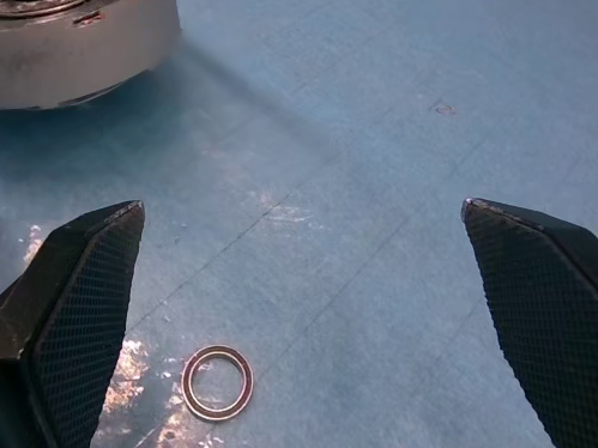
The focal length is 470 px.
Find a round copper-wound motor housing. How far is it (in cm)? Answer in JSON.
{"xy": [217, 351], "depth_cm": 14.5}
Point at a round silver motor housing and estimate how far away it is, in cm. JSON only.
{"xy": [62, 60], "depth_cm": 15.3}
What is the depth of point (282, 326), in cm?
15.4
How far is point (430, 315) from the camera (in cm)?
16.2
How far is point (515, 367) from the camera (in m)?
0.084
